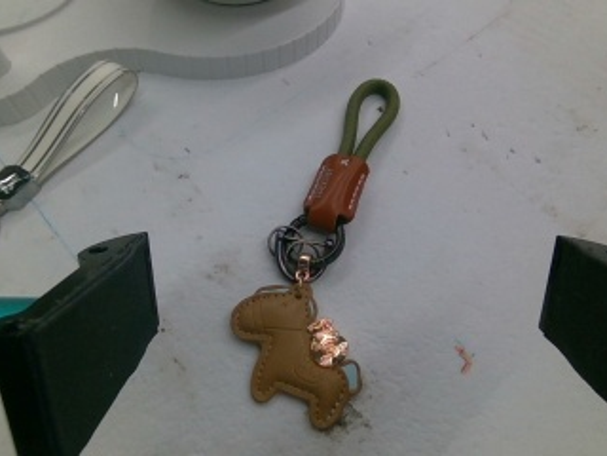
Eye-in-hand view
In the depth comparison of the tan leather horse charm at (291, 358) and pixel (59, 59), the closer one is the tan leather horse charm at (291, 358).
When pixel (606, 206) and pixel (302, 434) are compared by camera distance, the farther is pixel (606, 206).
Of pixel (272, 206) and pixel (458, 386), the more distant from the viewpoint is pixel (272, 206).
